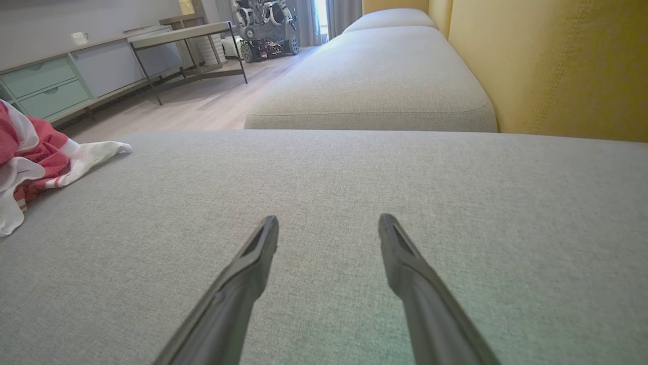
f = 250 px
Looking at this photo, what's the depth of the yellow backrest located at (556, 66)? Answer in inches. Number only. 14.0
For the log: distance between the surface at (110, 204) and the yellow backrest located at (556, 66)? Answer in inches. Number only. 24.6
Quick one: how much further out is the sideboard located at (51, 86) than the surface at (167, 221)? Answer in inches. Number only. 51.3
